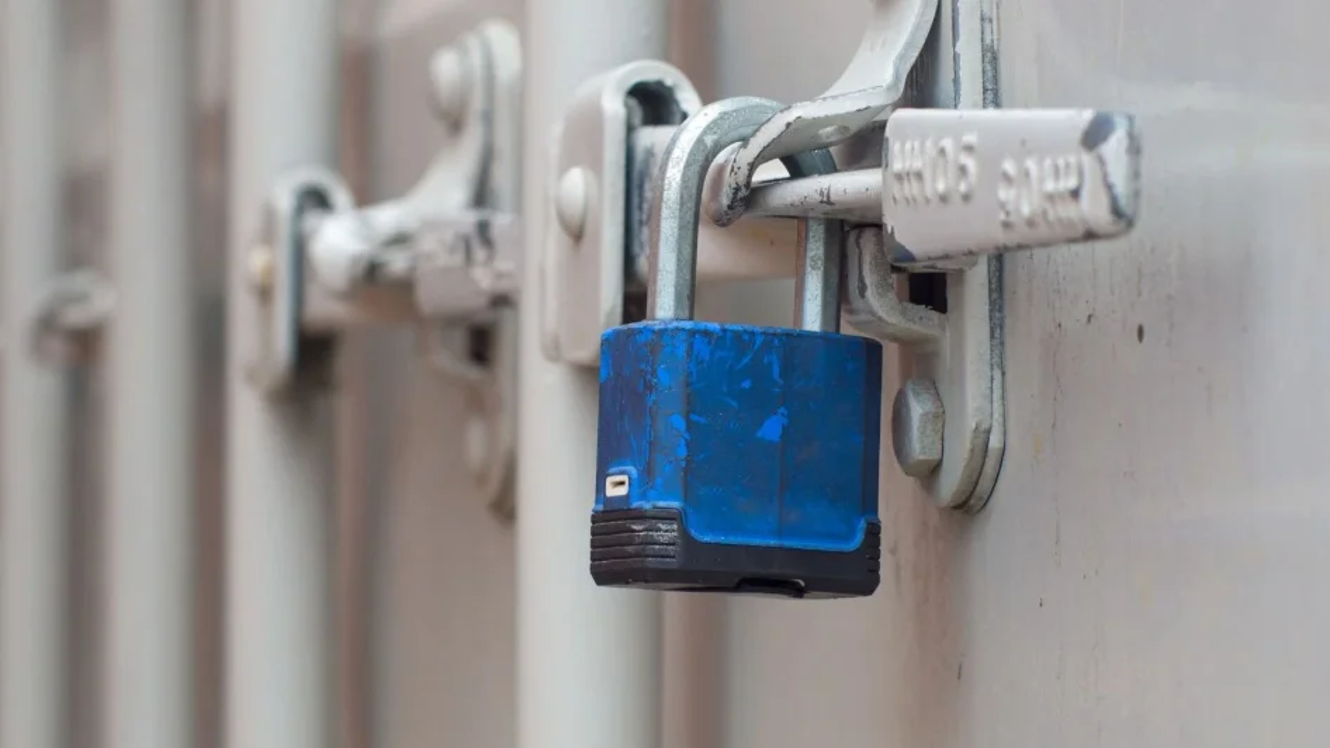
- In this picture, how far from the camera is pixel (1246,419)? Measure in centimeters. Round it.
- Around 53 centimeters
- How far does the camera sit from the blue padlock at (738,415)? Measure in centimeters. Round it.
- Around 58 centimeters
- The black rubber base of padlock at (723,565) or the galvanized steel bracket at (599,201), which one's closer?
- The black rubber base of padlock
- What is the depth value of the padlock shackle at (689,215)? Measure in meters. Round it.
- Around 0.60 meters
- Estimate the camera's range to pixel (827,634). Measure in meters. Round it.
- Around 0.68 meters
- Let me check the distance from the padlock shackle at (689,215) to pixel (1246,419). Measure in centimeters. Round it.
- Around 13 centimeters
